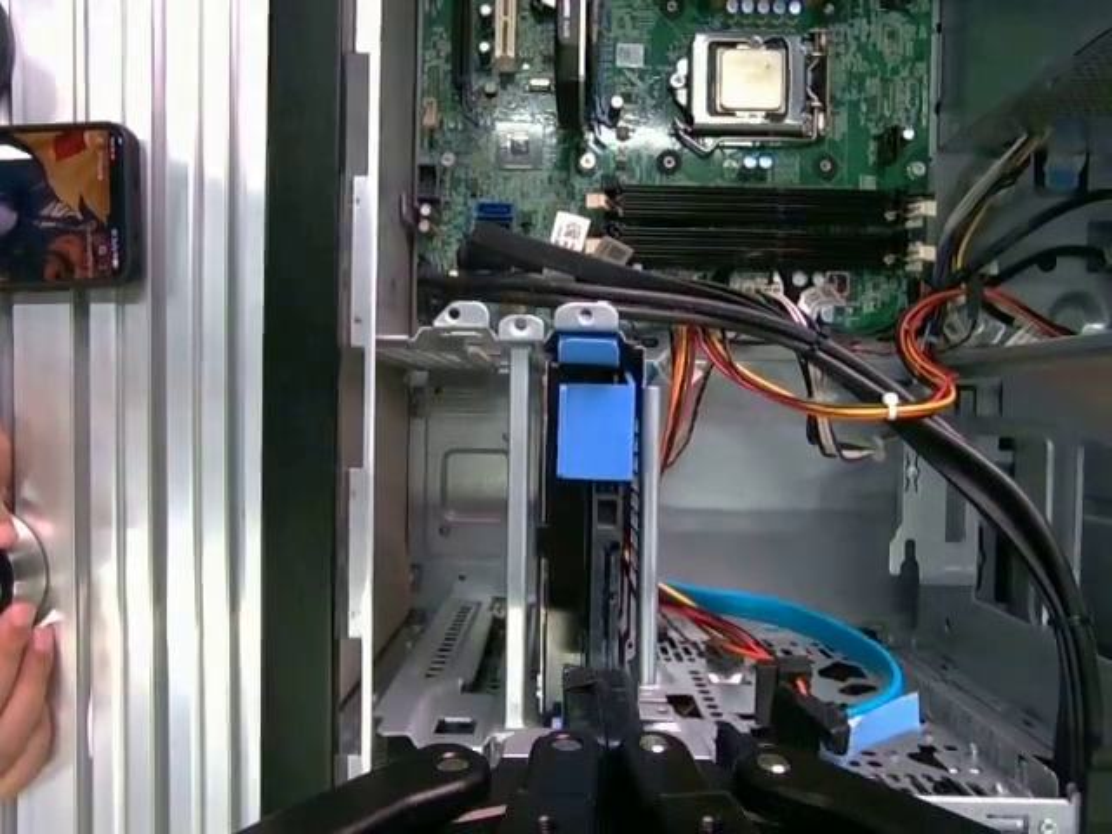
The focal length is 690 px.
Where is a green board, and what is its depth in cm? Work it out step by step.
Position in the image: (504, 148)
Opposite edges: (421, 133), (928, 133)
Apparent size = 928 - 421 = 507 px
Physical size ≈ 24.3 cm
Distance from the camera = focal length * physical size / apparent size = 690 * 24.3 / 507 = 33.1 cm
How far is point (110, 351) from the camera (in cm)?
34.6
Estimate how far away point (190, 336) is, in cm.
34.5
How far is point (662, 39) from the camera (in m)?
0.33
